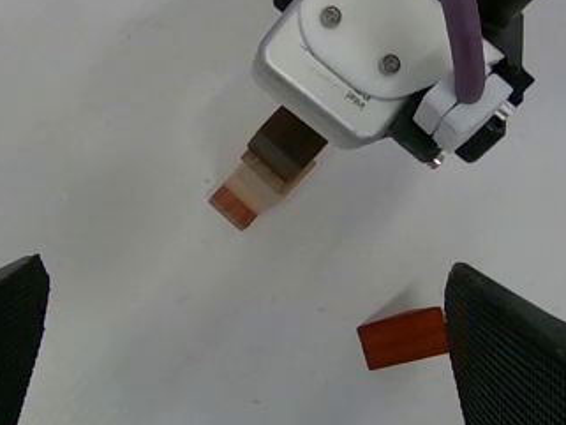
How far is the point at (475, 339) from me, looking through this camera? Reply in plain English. The distance between the lens and the point at (475, 339) is 12.7 centimeters.
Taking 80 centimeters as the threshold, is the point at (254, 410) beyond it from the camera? No.
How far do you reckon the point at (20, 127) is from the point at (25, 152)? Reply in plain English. A straight line from the point at (20, 127) to the point at (25, 152) would be 1.6 centimeters long.
